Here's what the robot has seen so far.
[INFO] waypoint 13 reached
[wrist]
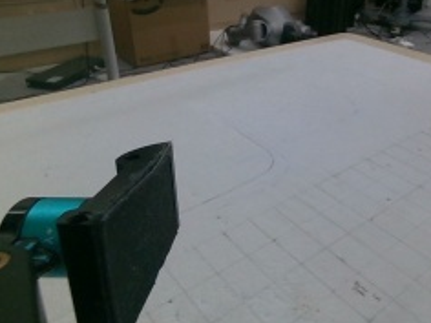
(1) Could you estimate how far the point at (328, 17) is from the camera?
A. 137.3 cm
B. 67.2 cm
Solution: A
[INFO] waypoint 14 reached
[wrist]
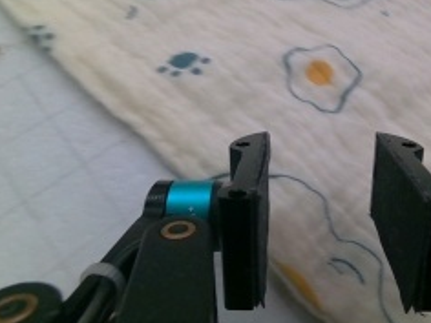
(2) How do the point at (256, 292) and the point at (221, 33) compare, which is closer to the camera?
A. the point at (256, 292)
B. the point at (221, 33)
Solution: A
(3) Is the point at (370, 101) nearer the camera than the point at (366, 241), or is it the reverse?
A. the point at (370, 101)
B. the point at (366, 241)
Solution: B
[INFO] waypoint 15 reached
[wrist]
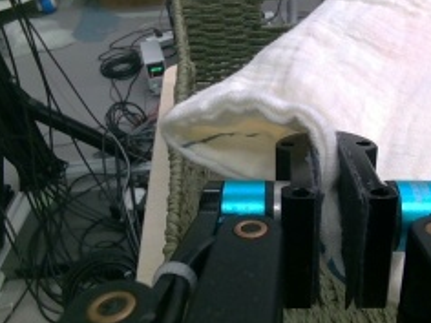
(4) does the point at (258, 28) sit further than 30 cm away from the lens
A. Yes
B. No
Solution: A
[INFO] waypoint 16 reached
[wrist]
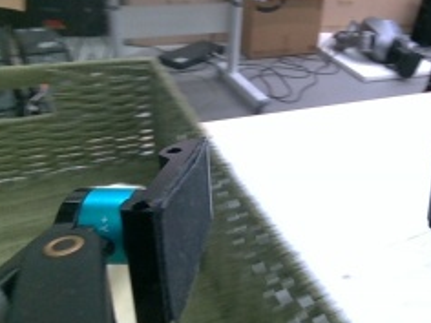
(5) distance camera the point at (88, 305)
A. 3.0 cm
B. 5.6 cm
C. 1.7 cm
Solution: B
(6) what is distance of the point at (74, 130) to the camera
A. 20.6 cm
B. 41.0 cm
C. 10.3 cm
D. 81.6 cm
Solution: B
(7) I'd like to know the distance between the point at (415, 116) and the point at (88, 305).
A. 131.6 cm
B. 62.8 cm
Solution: B
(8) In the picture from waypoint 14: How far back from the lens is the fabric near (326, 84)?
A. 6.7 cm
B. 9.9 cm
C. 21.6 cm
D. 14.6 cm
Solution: D
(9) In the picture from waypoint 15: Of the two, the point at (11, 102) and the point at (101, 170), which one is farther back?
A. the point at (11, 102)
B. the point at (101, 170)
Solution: B
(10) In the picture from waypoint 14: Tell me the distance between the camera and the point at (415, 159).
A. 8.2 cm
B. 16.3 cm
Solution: A
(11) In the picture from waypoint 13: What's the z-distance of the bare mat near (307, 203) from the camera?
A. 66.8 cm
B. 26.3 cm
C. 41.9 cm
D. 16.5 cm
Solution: B
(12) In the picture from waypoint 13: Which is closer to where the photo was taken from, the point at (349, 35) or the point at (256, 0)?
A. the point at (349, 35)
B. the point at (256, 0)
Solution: A
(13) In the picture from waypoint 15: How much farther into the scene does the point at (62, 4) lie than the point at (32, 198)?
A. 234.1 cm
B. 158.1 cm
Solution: B
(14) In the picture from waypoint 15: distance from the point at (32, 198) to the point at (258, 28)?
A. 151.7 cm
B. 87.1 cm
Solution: B
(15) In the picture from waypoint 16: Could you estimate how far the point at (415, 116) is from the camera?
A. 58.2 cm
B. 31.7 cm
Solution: A
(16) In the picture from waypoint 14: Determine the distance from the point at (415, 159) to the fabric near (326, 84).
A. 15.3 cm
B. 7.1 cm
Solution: B
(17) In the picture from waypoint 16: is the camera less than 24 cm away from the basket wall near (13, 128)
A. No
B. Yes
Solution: A
